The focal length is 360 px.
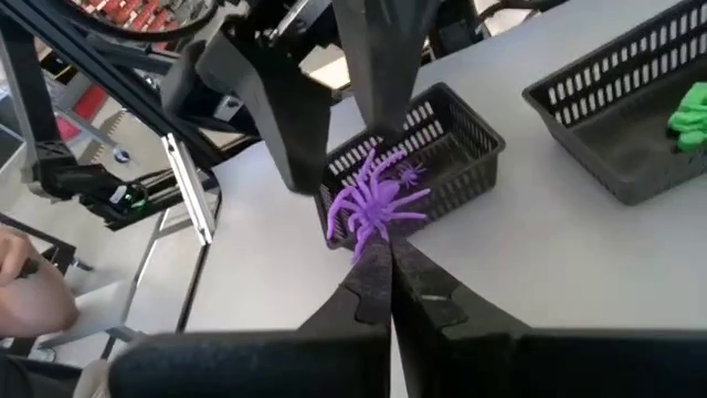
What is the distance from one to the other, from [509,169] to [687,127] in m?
0.116

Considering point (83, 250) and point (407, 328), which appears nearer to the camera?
point (407, 328)

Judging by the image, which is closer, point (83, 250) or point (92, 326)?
point (92, 326)

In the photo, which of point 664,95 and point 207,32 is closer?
point 207,32

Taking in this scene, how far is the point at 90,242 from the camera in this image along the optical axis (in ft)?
8.629

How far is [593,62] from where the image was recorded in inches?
10.53

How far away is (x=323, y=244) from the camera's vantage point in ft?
1.202

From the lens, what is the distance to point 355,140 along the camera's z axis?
35.0 cm

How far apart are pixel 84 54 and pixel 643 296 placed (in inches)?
21.72

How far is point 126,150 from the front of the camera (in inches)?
132.66

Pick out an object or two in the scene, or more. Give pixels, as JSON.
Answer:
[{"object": "purple plastic spider", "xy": [376, 205]}]

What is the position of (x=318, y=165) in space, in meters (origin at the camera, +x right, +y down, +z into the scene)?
(-0.014, -0.012, 0.146)

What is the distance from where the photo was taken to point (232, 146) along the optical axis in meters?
0.534

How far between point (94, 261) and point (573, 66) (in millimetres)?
2943

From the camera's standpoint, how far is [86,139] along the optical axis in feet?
10.178

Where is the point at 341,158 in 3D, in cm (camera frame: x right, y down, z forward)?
(-1.0, -3.8, 36.5)

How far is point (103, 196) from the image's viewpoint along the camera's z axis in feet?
1.931

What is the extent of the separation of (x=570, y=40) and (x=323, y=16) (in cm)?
30.6
